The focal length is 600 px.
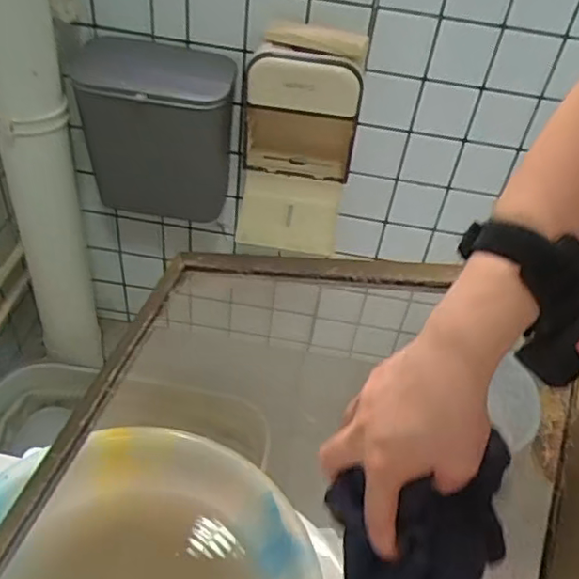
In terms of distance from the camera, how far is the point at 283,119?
0.94 metres

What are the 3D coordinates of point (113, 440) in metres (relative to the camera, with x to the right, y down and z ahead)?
(-0.187, 0.160, 0.637)

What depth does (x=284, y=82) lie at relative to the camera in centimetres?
86.5

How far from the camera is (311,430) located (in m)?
1.23

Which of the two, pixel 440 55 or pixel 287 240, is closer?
pixel 440 55

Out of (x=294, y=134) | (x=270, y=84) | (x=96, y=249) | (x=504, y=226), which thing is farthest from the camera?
(x=96, y=249)

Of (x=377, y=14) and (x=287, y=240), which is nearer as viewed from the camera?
(x=377, y=14)

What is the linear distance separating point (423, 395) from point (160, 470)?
40.9cm

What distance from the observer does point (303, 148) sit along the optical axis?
1.04 m

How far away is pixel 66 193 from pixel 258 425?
568mm

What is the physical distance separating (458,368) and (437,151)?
2.643 ft

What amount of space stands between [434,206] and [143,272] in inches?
25.08

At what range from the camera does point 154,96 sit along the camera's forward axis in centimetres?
86.4

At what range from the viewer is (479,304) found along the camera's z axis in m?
0.32

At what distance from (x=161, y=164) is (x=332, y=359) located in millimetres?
645

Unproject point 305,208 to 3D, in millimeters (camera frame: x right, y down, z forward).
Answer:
(29, -141, 1044)

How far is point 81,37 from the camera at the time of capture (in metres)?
0.93

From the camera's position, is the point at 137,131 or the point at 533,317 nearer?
the point at 533,317

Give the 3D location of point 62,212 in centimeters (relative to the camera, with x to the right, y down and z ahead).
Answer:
(-43.7, -14.7, 115.7)

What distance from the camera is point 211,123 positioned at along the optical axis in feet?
3.11

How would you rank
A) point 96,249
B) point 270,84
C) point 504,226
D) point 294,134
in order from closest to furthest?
point 504,226 → point 270,84 → point 294,134 → point 96,249

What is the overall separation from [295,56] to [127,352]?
49.8 centimetres

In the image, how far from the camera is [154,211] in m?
1.13
